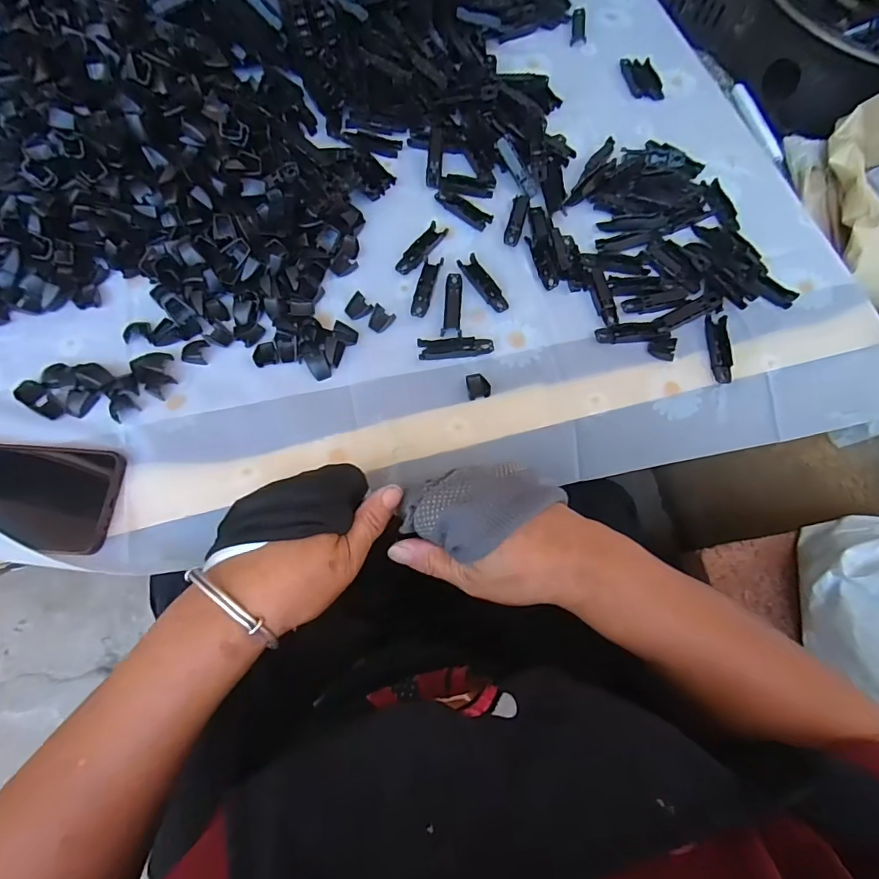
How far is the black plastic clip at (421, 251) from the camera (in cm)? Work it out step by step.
Edge pixels: (439, 228), (399, 274)
Actual size ≈ 5.7 cm
Size in pixels = √((439 - 399)² + (274 - 228)²) = 61 px
Focal length ≈ 480 px
Distance from the camera = focal length · actual size / size in pixels = 480 · 5.7 / 61 = 44.9 cm
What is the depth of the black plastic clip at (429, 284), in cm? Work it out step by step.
Edge pixels: (441, 258), (422, 317)
Actual size ≈ 5.7 cm
Size in pixels = √((441 - 422)² + (317 - 258)²) = 62 px
Distance from the camera = focal length · actual size / size in pixels = 480 · 5.7 / 62 = 44.1 cm
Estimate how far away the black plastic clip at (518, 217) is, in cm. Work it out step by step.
Edge pixels: (523, 194), (509, 246)
Actual size ≈ 5.2 cm
Size in pixels = √((523 - 509)² + (246 - 194)²) = 54 px
Distance from the camera = focal length · actual size / size in pixels = 480 · 5.2 / 54 = 46.2 cm
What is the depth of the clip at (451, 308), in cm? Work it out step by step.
Edge pixels: (453, 272), (450, 335)
Actual size ≈ 5.6 cm
Size in pixels = √((453 - 450)² + (335 - 272)²) = 63 px
Distance from the camera = focal length · actual size / size in pixels = 480 · 5.6 / 63 = 42.7 cm
